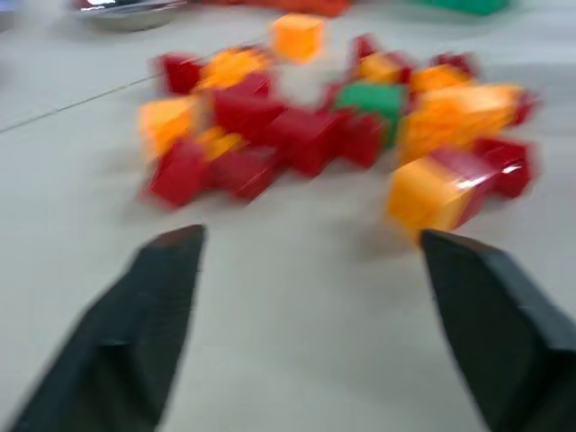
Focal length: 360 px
If you measured straight from point (194,231) to point (263,166) with a ruler, what would you get (m)? No need to be exact. Reply in plain English. The distance is about 0.12 meters.
Which is the more distant of point (194,231) and point (382,120)? Reply in plain English. Point (382,120) is deeper.
So how far is point (264,175) from point (477,145) (m)? No need to be exact. Reply in plain English. About 0.13 meters, straight-line.
